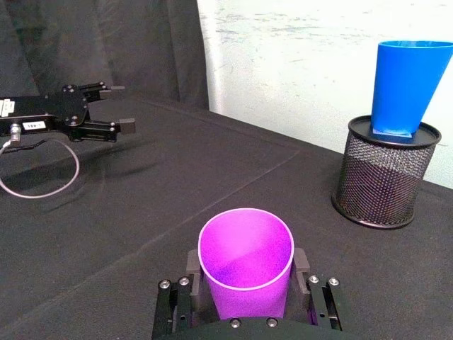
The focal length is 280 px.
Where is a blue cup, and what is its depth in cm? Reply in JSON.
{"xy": [411, 67], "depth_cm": 24.1}
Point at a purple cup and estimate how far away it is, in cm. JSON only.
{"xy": [245, 244], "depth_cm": 17.5}
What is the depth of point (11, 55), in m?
0.625
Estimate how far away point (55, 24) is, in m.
0.675
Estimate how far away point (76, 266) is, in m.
0.265
